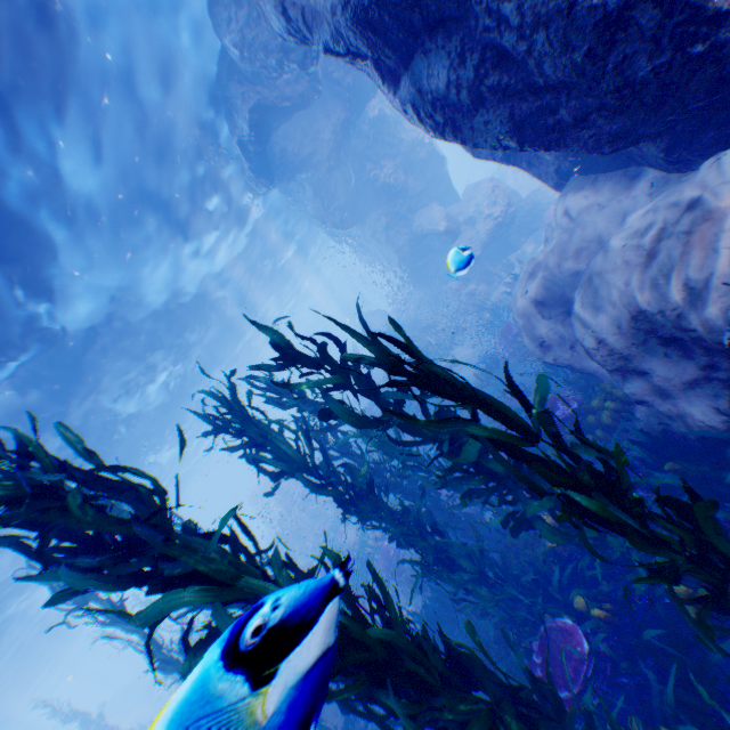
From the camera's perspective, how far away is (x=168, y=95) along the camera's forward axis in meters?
9.59

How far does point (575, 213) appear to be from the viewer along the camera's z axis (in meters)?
6.72

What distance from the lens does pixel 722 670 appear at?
3.65m

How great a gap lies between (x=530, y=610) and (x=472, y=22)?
773cm

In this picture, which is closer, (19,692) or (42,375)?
(42,375)

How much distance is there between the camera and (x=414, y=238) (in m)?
20.6

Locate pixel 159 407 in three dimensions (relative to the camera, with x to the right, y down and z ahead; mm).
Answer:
(-12515, 2600, 22188)

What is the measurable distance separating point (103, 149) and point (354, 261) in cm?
5315

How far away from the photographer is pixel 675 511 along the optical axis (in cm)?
256

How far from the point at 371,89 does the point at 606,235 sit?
13248 mm

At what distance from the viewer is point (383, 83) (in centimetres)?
520

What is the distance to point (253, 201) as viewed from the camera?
18.2m

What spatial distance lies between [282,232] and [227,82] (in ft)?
48.1

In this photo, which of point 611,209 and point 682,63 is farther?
point 611,209

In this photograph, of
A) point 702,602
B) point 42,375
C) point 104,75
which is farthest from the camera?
point 42,375

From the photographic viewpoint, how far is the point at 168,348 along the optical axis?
1856 centimetres

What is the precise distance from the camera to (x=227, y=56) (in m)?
10.4

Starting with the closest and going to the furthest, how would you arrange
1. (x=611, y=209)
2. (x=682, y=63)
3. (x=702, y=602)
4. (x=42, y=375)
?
1. (x=702, y=602)
2. (x=682, y=63)
3. (x=611, y=209)
4. (x=42, y=375)

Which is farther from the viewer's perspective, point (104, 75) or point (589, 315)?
point (104, 75)

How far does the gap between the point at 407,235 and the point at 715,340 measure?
60.8 ft

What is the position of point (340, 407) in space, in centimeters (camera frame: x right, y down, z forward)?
(-24, 43, 364)

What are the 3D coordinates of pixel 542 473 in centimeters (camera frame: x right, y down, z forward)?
(118, 72, 242)

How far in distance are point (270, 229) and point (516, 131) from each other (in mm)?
20765
